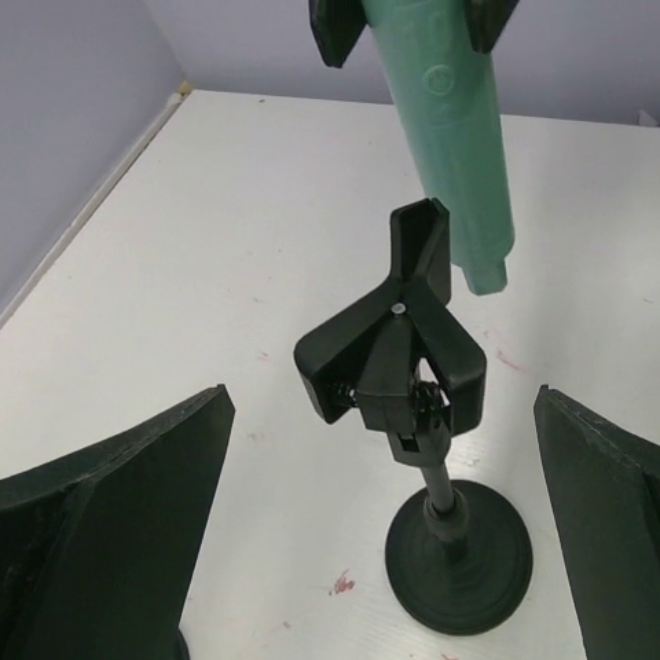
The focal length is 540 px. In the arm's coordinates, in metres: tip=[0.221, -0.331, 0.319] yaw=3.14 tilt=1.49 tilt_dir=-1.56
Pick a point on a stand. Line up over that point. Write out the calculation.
Stand: at (466, 580)
Where the gripper would land: (382, 404)
Error right in the picture: about 0.007 m
Error up in the picture: about 0.006 m, after correcting for the viewing angle (in raw pixels, the point is below the landing spot)
Picture right, in the arm's axes = (cos(yaw), sin(yaw)) = (cos(3.14), sin(3.14)) = (-1.000, 0.002)
Picture up, in the arm's axes = (-sin(yaw), cos(yaw)) = (-0.002, -1.000)
Move = error right * picture right + error up * picture up = 0.007 * (-1.000, 0.002) + 0.006 * (-0.002, -1.000) = (-0.007, -0.006) m
Target = tip + move = (0.221, -0.331) + (-0.007, -0.006) = (0.214, -0.337) m
Length of the move = sqrt((-0.007)^2 + (-0.006)^2) = 0.009 m
Lined up before the move (within 0.02 m)? 0.009 < 0.02, so yes
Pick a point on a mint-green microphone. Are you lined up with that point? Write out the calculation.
Mint-green microphone: at (436, 44)
Where the gripper would land: (382, 404)
Error right in the picture: about 0.024 m
Error up in the picture: about 0.078 m
Picture right, in the arm's axes = (cos(yaw), sin(yaw)) = (cos(3.14), sin(3.14)) = (-1.000, 0.002)
Picture up, in the arm's axes = (-sin(yaw), cos(yaw)) = (-0.002, -1.000)
Move = error right * picture right + error up * picture up = 0.024 * (-1.000, 0.002) + 0.078 * (-0.002, -1.000) = (-0.024, -0.078) m
Target = tip + move = (0.221, -0.331) + (-0.024, -0.078) = (0.197, -0.409) m
Length of the move = sqrt((-0.024)^2 + (-0.078)^2) = 0.082 m
Lined up (within 0.02 m)? 0.082 >= 0.02, so no
